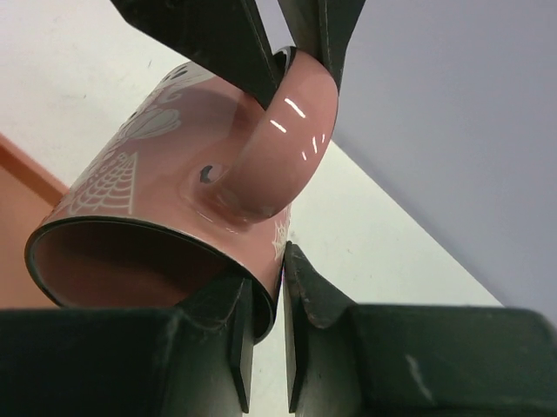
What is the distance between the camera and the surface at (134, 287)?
Estimated at 14.6 centimetres.
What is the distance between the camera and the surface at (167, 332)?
Estimated at 3.5 centimetres.
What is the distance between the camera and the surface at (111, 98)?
Estimated at 37.5 centimetres.
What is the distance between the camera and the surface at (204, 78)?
Estimated at 13.3 centimetres.
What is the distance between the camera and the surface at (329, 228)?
Estimated at 49.5 centimetres.
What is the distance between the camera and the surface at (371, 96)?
Estimated at 58.1 centimetres.
